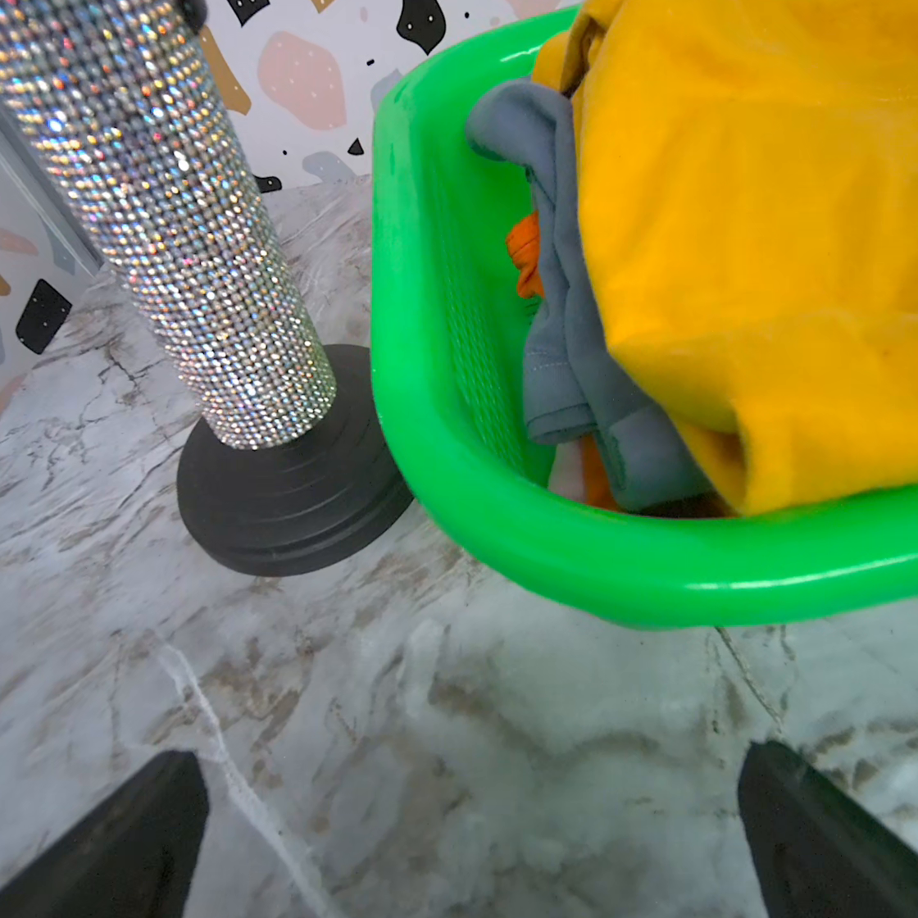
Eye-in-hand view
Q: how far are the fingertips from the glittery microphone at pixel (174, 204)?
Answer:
0.117 m
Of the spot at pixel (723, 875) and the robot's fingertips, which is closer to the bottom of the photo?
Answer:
the spot at pixel (723, 875)
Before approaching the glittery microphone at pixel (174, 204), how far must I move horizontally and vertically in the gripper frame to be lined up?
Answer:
left 0.061 m / up 0.080 m
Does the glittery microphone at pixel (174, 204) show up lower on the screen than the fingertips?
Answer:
no
